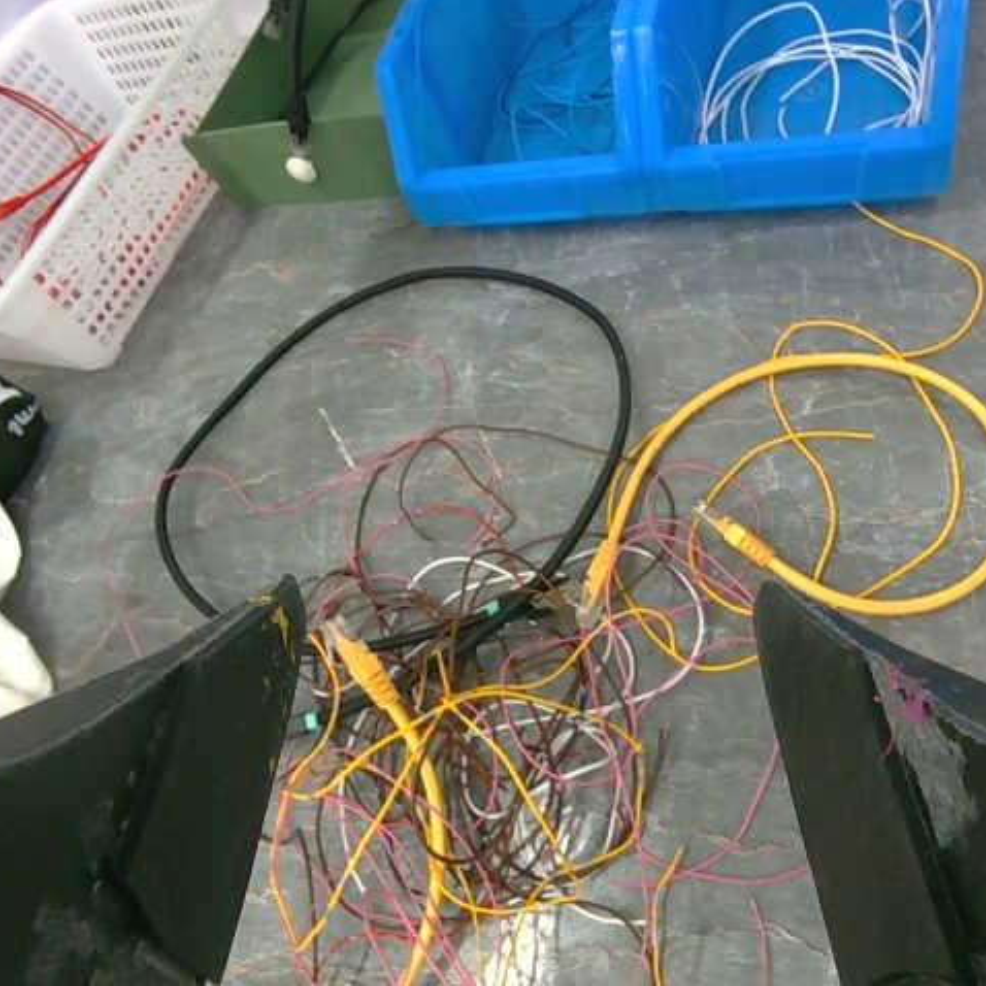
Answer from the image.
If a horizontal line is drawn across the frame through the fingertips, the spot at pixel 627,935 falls below it.
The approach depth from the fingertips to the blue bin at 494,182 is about 14.2 in.
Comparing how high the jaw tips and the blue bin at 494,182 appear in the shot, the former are lower.
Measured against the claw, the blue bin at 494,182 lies left.
